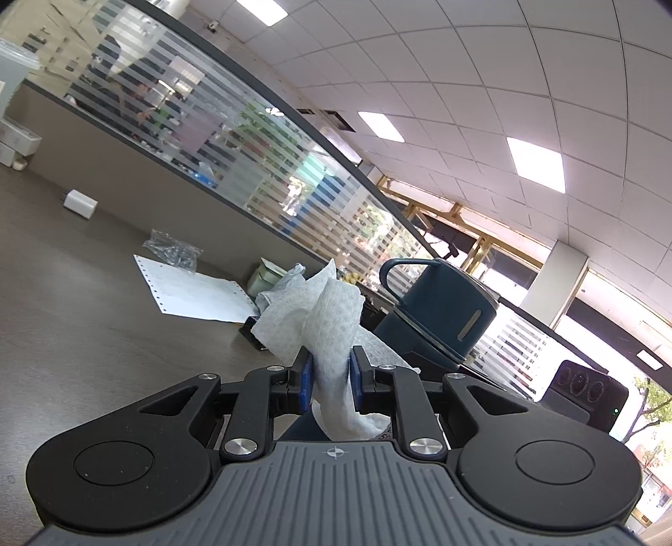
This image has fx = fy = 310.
The camera sees the point at (413, 80) at a depth of 239 cm.
Of the point at (212, 61) and the point at (389, 132), the one farther from the camera is the point at (389, 132).
From where the picture was taken, the point at (568, 255) is about 288 cm away.
The distance between the lens and the point at (240, 226) is 58 cm.
From where the picture was taken, the point at (115, 318) is about 25 cm away.
The distance between the camera and the point at (246, 82) comes out to 45 cm.
The direct distance between the point at (115, 318) and the point at (568, 255) works out to 393 cm.
